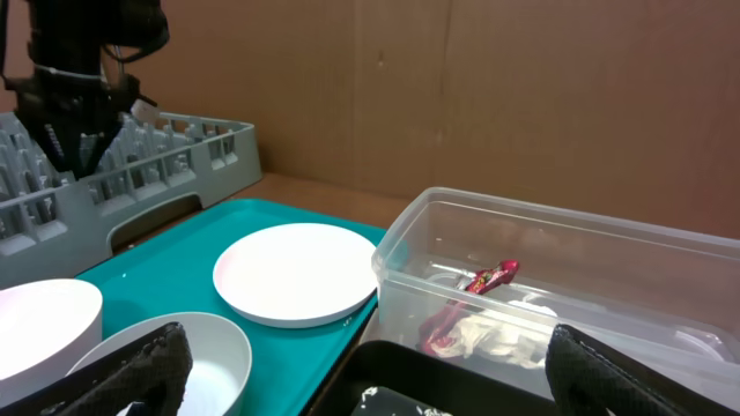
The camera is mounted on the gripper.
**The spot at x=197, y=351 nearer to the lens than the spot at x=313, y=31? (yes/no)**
yes

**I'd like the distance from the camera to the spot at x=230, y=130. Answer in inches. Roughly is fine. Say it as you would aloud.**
twenty-eight inches

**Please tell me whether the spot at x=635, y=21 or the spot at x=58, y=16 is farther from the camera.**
the spot at x=635, y=21

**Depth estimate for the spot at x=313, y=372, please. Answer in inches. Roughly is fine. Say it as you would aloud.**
twelve inches

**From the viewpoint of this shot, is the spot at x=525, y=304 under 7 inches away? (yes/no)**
no

